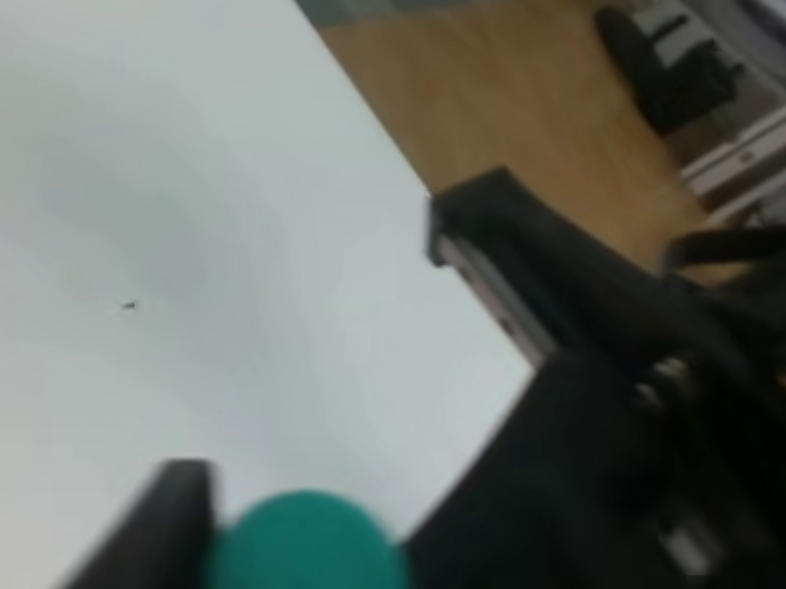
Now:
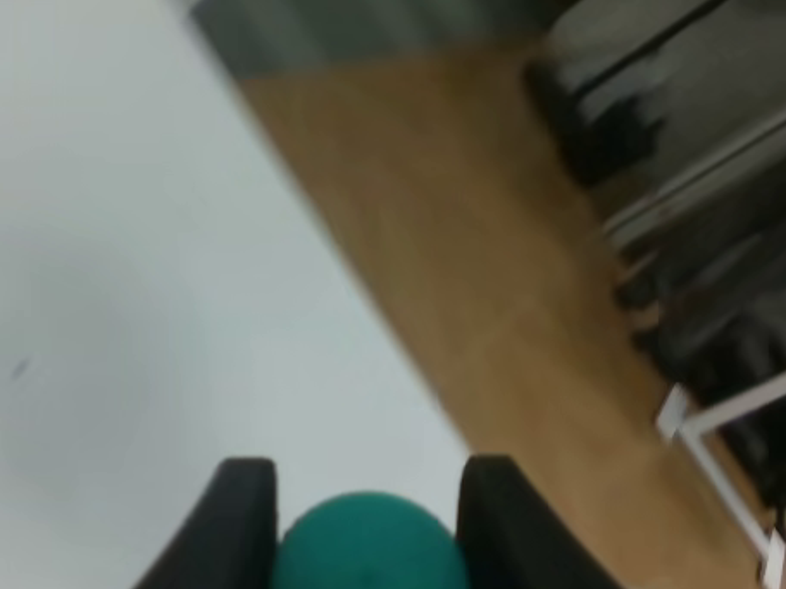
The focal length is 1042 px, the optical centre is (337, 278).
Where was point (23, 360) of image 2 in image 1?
[126, 306]
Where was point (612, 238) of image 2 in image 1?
[691, 186]
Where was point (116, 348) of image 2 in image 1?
[215, 294]
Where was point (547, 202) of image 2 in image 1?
[623, 150]
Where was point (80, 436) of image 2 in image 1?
[184, 382]
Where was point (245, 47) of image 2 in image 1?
out of view
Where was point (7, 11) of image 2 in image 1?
out of view
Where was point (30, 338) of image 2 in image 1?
[131, 283]
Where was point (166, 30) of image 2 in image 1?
out of view
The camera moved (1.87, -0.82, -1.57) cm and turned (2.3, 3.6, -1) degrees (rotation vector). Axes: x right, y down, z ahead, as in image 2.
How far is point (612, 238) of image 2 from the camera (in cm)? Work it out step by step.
Same point in image 1: (691, 186)
Lens distortion: small
With the camera's turn undone = (691, 186) rotated by (-2.3, -3.6, 1) degrees = (620, 235)
Parallax in x = 620 - 612 = 8 px, too small to triangulate
Depth ≈ 385.0 cm
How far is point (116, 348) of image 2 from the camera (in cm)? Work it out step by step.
Same point in image 1: (215, 294)
Lens distortion: small
With the camera's turn undone = (215, 294) rotated by (-2.3, -3.6, 1) degrees = (147, 334)
Parallax in x = 147 - 116 = 31 px
Pixels from centre = 147 - 337 = -190 px
Depth = (focal length * move right - pixels from centre * move ahead) / parallax = (1042 * 1.87 - (-190) * (-1.57)) / 31 = (1948.54 - 298.3) / 31 = 1650.24 / 31 = 53.2 cm
